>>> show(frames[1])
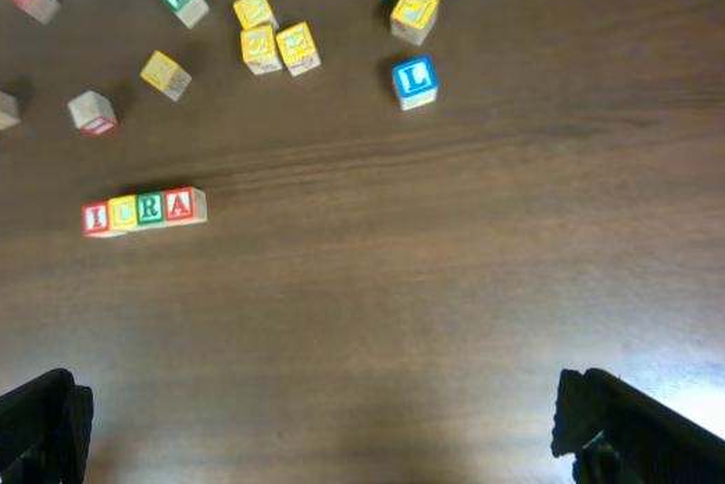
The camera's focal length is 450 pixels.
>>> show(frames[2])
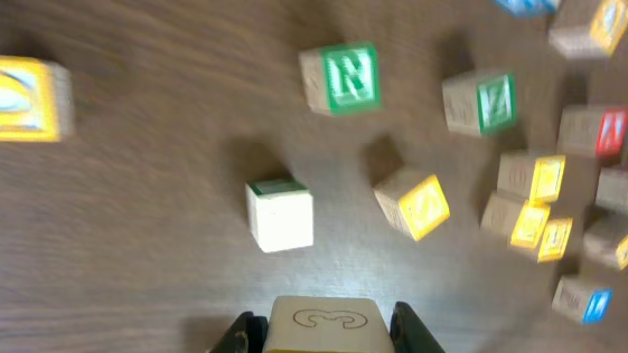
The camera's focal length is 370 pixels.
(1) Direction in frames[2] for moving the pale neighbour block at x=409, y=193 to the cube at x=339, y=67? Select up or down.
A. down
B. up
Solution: B. up
